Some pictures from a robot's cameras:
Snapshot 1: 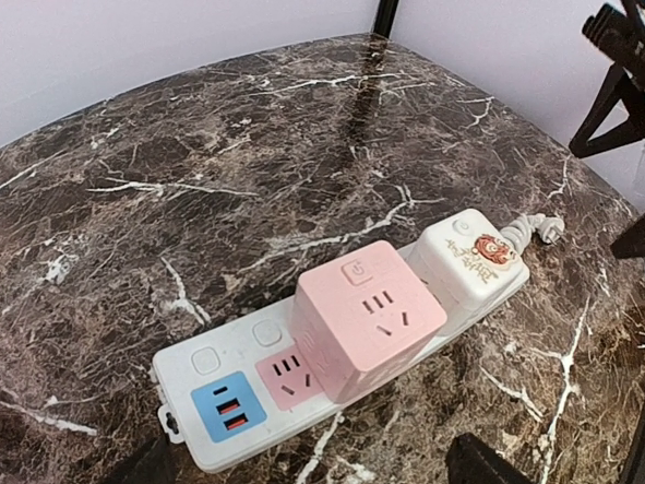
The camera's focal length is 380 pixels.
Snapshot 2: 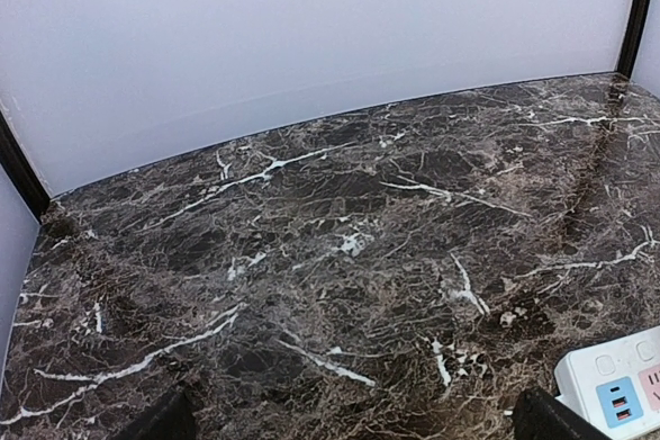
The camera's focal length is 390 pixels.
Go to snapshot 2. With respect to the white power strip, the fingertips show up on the left side of the frame.
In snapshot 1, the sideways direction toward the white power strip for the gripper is left.
